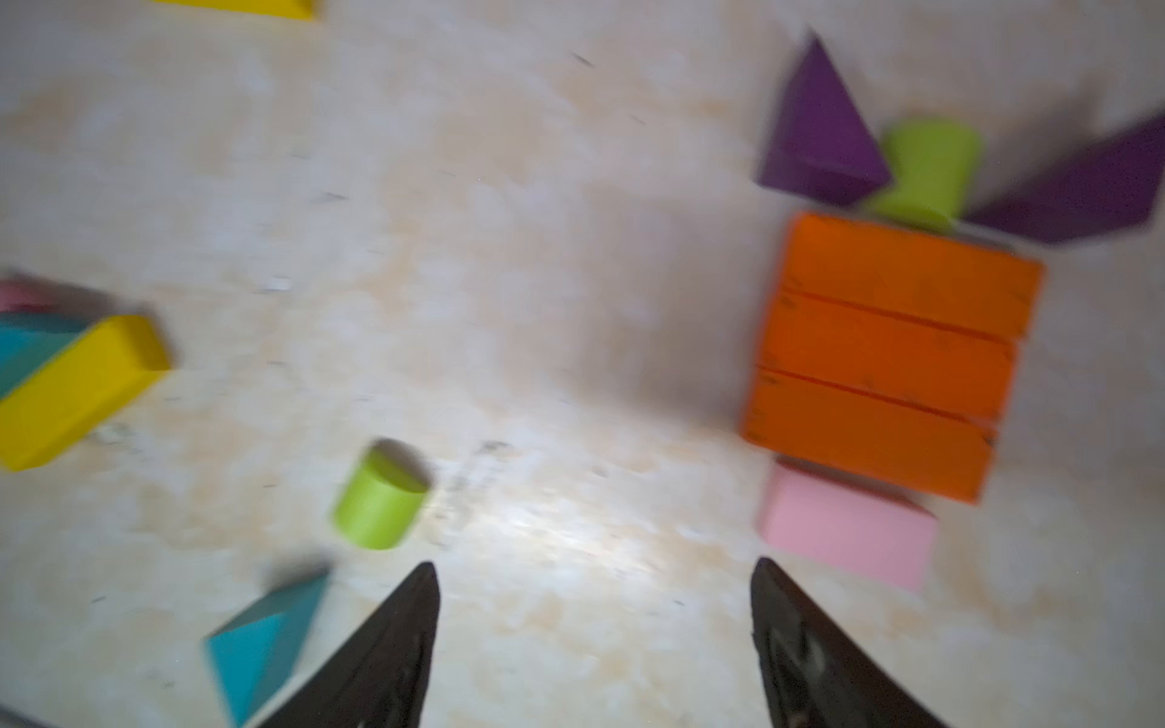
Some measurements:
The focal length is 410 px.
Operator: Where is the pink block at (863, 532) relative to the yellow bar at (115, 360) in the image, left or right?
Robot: right
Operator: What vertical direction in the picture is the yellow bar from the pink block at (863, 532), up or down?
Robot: up
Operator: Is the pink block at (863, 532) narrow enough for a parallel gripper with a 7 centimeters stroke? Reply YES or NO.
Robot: YES.
